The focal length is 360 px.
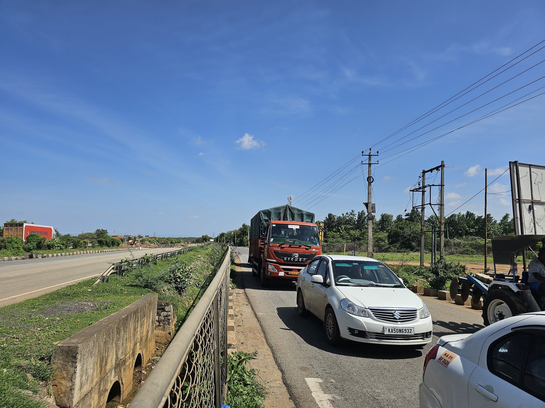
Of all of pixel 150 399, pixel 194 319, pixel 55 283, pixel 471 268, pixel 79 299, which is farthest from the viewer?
pixel 471 268

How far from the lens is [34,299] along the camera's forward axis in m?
7.24

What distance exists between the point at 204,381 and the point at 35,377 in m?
2.08

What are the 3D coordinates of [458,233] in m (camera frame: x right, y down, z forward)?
(35.52, 5.66, 69.44)

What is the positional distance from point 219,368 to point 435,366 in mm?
1862

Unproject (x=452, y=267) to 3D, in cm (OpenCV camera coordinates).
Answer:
(828, 294, 1673)

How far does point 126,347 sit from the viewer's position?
4.87 m

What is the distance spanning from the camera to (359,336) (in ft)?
20.0

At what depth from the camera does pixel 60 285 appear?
455 inches

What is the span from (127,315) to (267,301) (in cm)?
726

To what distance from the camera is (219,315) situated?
3617 millimetres

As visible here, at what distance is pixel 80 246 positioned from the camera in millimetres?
43031

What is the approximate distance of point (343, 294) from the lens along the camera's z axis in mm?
6727

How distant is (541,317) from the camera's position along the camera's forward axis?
2508 millimetres

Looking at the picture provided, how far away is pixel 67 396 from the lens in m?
3.44

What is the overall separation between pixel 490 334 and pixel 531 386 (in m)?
0.53

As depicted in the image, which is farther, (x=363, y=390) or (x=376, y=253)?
(x=376, y=253)

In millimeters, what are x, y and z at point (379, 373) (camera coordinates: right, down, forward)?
(1564, 2498, 5332)

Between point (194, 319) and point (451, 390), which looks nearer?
point (194, 319)

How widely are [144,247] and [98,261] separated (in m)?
49.2

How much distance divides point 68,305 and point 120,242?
53.7 meters

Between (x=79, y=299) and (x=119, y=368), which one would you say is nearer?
(x=119, y=368)

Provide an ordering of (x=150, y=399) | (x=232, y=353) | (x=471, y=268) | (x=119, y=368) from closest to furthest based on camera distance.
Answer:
(x=150, y=399), (x=119, y=368), (x=232, y=353), (x=471, y=268)
